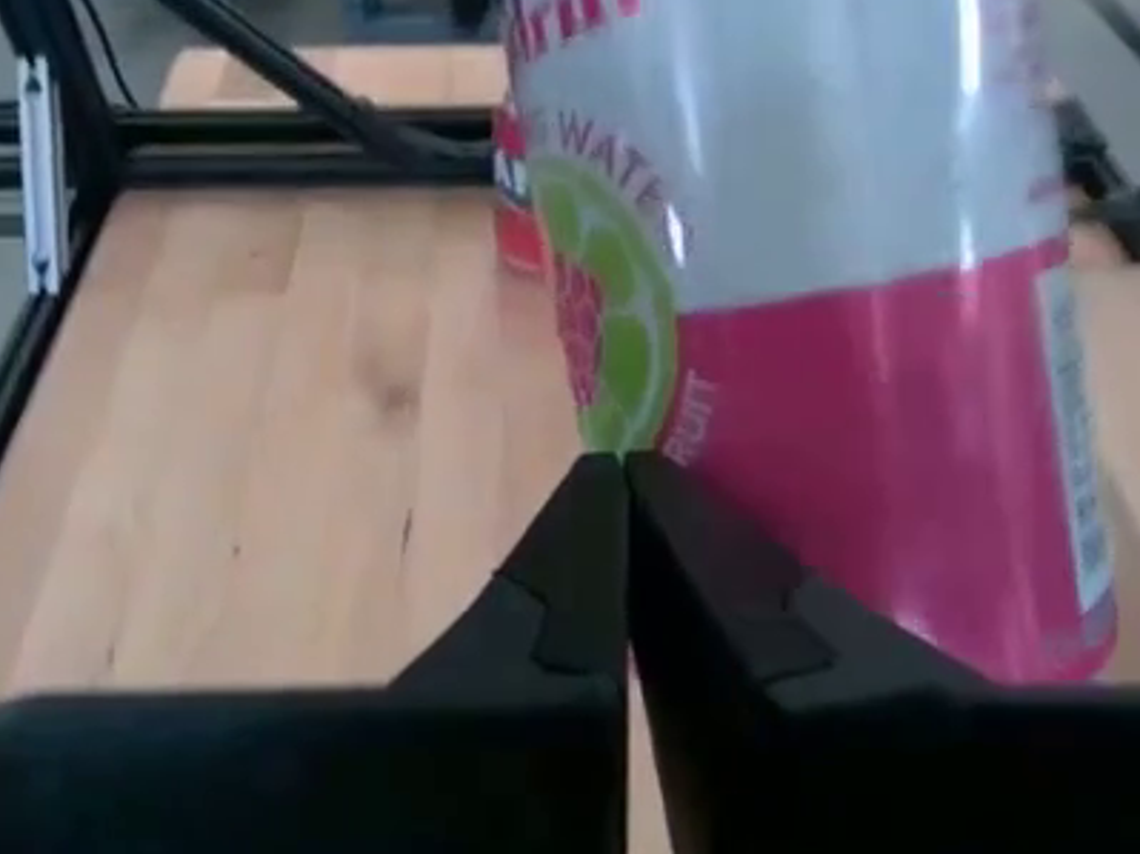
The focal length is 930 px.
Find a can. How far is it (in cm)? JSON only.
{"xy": [770, 29], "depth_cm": 9.7}
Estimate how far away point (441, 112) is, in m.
0.715
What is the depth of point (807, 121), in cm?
9.7
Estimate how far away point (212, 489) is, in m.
0.507
